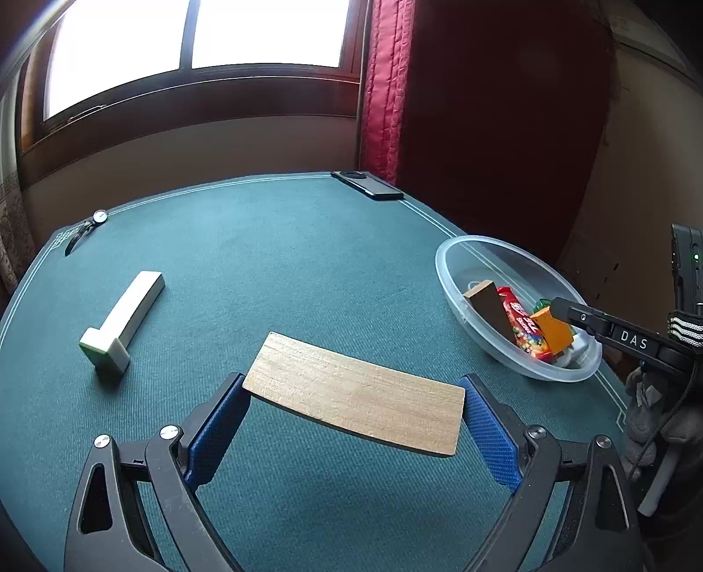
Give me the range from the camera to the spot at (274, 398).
0.097 m
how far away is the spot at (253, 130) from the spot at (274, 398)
0.688 m
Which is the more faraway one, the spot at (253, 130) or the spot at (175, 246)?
the spot at (253, 130)
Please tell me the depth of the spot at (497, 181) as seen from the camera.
0.699 m
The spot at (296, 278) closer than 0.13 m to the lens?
no
